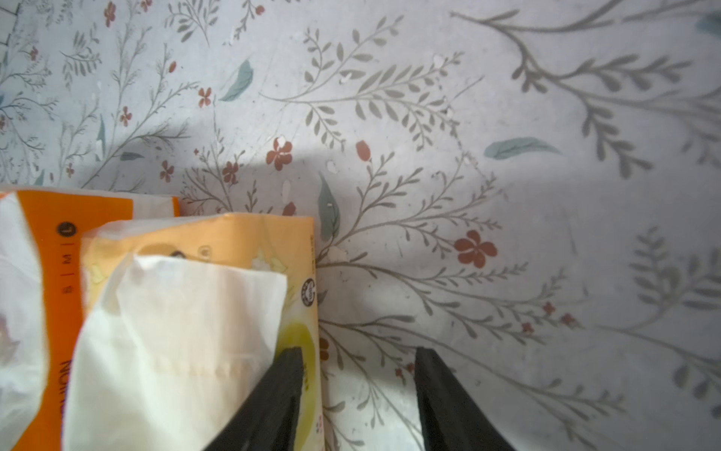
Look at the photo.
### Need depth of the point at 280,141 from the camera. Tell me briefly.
The depth is 137 mm.

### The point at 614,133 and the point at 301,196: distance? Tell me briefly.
It's about 127 mm.

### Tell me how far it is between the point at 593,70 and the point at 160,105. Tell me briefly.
Looks like 237 mm.

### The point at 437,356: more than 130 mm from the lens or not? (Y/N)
N

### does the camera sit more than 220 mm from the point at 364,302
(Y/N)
N

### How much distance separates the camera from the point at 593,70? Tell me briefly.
Approximately 89 mm.

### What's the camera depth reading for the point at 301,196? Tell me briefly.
Maybe 132 mm.

